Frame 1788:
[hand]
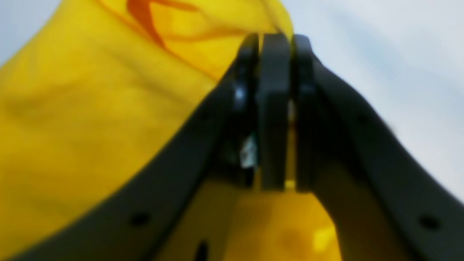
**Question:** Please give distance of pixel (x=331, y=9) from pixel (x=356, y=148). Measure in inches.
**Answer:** 4.0 inches

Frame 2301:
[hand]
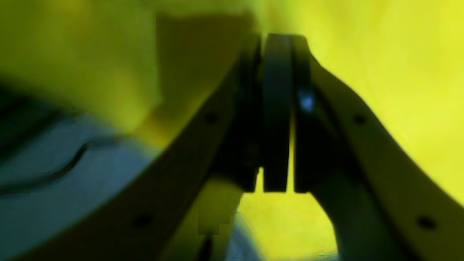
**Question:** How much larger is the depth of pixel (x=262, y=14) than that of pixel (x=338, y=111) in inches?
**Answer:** 2.4 inches

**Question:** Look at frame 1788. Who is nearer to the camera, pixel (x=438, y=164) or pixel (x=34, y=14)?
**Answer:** pixel (x=438, y=164)

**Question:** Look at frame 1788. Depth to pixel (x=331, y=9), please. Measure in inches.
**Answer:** 6.0 inches

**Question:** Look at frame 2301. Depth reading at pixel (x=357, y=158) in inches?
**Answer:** 2.7 inches

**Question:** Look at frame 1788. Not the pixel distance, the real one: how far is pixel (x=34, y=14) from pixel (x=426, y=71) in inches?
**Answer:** 7.3 inches

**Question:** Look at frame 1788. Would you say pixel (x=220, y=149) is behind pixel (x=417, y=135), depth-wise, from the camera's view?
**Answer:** no

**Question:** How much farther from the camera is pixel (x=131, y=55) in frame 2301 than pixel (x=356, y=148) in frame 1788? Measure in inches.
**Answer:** 3.3 inches

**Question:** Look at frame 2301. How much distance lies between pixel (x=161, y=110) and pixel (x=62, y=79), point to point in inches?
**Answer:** 1.7 inches

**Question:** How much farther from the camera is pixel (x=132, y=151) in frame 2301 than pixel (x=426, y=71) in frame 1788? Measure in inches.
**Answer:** 1.3 inches

